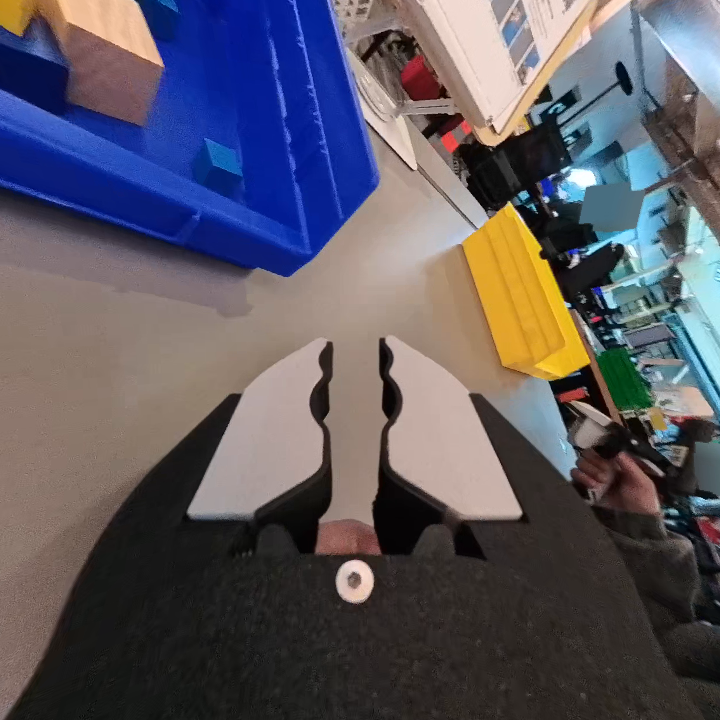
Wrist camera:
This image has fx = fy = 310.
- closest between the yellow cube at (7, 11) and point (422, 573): point (422, 573)
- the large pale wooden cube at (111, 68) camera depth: 154 mm
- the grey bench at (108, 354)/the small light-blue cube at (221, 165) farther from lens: the small light-blue cube
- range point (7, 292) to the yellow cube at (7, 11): 109 mm
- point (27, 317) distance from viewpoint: 122 mm
